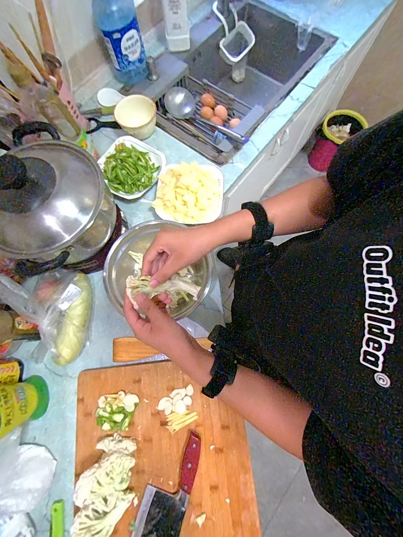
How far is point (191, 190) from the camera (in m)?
0.567
